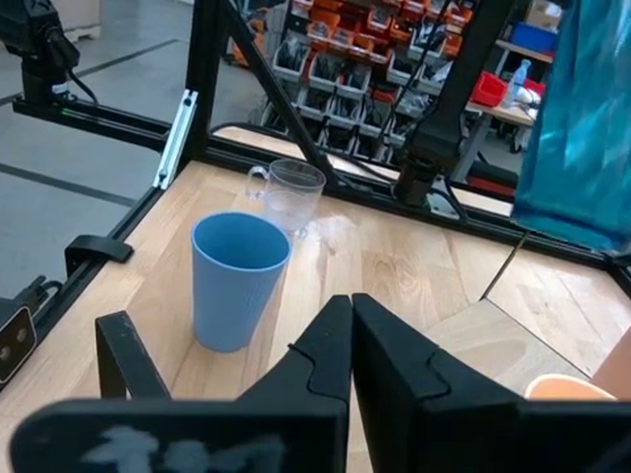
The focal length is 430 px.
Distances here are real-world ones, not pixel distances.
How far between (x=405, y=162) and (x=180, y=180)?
0.344 metres

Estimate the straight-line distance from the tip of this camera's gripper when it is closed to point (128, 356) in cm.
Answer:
8.2

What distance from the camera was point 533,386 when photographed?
249mm

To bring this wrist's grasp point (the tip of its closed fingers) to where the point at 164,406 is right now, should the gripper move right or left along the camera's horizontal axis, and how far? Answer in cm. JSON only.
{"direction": "left", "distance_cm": 2.1}

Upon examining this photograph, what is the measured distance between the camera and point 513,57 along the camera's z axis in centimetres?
402.6

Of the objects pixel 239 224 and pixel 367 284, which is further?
pixel 367 284

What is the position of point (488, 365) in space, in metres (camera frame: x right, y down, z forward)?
(0.157, 0.118, 0.389)

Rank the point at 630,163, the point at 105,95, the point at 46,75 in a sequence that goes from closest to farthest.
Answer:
the point at 630,163 < the point at 46,75 < the point at 105,95

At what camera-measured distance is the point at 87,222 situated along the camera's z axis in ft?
5.772

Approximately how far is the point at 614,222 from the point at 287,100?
1.546 ft

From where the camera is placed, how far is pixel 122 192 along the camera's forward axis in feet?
6.602

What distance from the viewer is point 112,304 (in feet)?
1.272

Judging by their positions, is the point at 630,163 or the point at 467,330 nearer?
the point at 630,163

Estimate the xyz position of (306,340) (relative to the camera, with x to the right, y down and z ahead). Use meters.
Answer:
(-0.002, 0.019, 0.076)

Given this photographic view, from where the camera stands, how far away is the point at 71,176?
79.30 inches

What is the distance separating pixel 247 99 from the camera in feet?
11.038

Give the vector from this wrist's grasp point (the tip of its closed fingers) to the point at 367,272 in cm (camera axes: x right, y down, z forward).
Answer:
(5.7, 2.6, 42.9)

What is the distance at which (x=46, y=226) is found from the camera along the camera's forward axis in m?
1.680

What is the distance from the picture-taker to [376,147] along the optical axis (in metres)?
2.355

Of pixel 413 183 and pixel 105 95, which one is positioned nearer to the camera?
pixel 413 183

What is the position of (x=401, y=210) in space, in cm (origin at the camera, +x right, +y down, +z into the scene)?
(13.9, -4.1, 69.3)

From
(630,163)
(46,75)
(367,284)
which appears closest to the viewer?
(630,163)

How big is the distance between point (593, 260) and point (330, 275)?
0.499 m

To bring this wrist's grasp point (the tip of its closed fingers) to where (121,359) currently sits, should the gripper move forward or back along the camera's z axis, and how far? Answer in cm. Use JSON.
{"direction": "forward", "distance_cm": 3.2}

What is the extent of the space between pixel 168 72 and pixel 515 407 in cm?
410.7

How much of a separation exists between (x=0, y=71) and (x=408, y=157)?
326.6 centimetres

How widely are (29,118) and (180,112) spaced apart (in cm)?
233.4
